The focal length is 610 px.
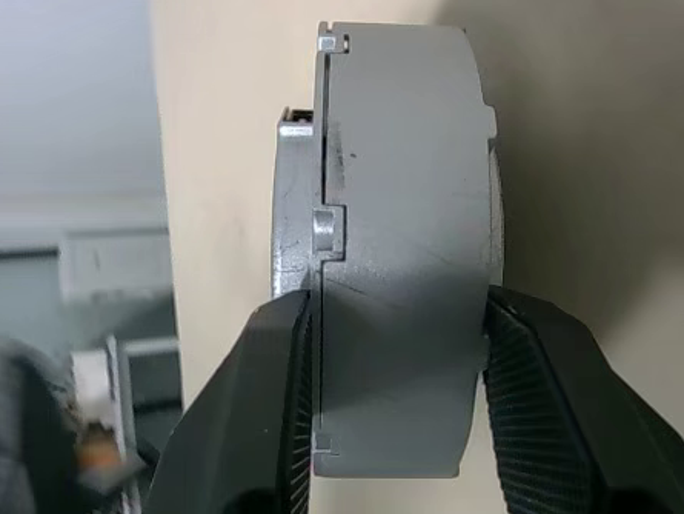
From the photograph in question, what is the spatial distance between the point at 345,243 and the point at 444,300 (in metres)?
0.02

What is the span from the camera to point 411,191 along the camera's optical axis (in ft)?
0.29

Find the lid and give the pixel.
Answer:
(295,200)

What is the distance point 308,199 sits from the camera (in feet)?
0.32

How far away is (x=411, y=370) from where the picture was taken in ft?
0.30

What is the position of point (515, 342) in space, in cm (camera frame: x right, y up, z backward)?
(2.2, -1.1, -7.8)

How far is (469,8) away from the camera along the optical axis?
15.2 cm

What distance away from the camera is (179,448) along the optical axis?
0.07 meters

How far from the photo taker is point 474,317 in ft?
0.29

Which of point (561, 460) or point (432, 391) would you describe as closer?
point (561, 460)

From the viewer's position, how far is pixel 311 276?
0.09 metres

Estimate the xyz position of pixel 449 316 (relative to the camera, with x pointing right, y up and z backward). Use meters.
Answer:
(0.015, -0.008, -0.088)

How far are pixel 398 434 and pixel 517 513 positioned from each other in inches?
0.85

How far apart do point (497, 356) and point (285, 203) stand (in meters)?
0.04

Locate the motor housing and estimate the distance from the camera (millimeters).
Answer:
[405,257], 87 millimeters

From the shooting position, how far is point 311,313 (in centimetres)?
8.8

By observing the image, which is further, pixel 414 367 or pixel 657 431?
pixel 414 367

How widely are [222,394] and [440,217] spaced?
39 millimetres
